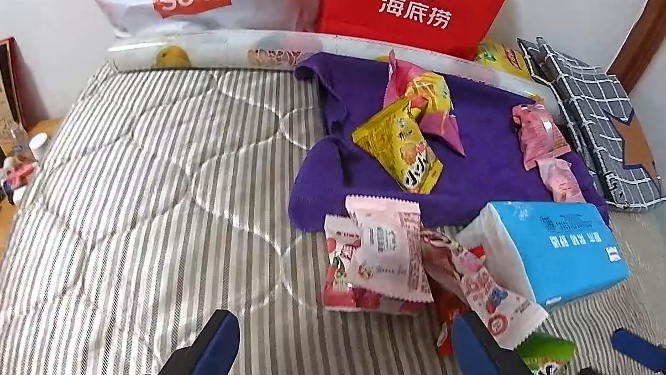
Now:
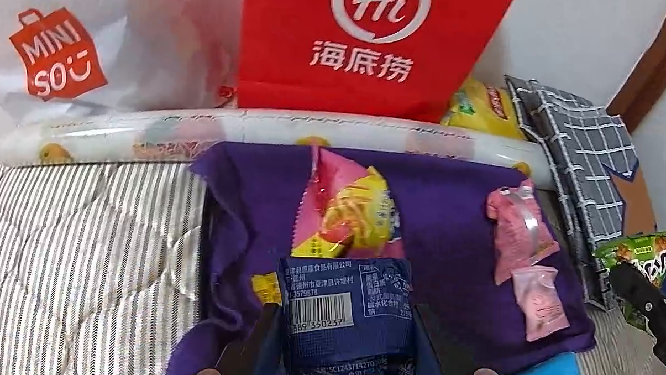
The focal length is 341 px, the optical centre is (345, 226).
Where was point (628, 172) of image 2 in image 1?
[625, 118]
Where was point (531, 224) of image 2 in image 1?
[548, 125]
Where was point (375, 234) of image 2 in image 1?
[441, 102]
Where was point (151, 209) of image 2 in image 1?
[262, 97]
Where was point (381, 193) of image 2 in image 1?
[442, 82]
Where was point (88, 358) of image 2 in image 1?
[209, 186]
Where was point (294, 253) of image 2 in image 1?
[384, 116]
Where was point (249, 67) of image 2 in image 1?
[334, 10]
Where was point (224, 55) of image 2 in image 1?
[306, 6]
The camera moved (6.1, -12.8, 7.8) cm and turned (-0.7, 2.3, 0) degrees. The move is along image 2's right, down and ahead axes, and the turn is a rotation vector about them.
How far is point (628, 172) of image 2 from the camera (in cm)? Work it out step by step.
In image 1: (625, 118)
Lens distortion: too large to triangulate
Depth by eye ~ 41.0 cm
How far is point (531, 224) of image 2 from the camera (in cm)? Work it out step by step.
In image 1: (548, 125)
Lens distortion: too large to triangulate
Depth by eye ~ 28.1 cm
